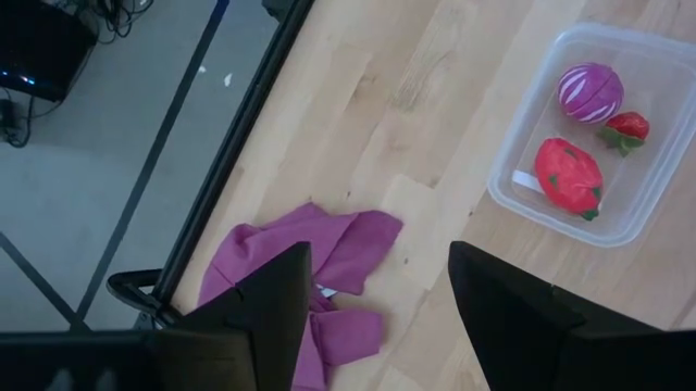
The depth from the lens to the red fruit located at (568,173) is 0.297 m.
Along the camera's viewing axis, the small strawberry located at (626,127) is 0.302 m out.
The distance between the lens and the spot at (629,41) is 0.290 m.
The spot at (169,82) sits 1.717 m from the camera.
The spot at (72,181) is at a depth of 1.917 m.
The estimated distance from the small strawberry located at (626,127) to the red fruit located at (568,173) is 0.068 m.
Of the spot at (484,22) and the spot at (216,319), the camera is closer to the spot at (216,319).
